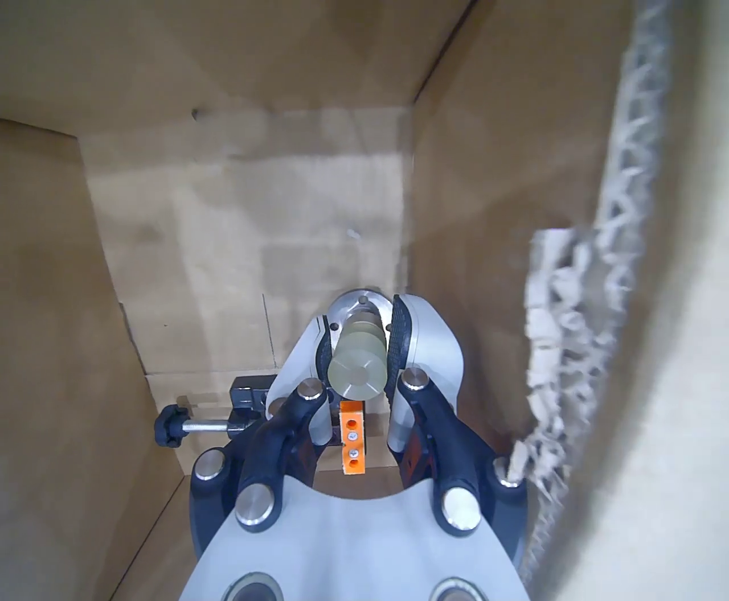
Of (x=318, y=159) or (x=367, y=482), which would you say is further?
(x=367, y=482)

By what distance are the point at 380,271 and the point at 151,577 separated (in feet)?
0.912

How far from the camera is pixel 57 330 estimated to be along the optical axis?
156 mm

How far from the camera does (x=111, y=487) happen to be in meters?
0.186

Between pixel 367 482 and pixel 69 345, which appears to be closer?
pixel 69 345

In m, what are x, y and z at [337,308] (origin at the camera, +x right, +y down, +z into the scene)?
(-0.016, 0.006, 0.207)

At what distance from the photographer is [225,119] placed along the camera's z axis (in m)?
0.171

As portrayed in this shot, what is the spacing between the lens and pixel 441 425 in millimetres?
75

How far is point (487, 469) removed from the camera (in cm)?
7.0

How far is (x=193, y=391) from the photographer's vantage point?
0.230m

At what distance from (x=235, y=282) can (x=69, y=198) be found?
11.1 cm

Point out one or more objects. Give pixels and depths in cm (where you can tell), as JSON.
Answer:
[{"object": "short round cylinder", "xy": [356, 371]}, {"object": "black clamp", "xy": [245, 395], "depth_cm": 21.7}, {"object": "small orange block", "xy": [351, 433], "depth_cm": 18.9}, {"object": "shiny round metal plate", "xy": [356, 301], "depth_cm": 20.6}]

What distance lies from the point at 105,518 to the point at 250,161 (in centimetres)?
26.1

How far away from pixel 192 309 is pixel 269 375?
0.257 ft

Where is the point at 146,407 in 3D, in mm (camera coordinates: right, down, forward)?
(-173, 86, 223)

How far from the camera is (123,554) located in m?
0.188

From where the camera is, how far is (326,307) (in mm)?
216
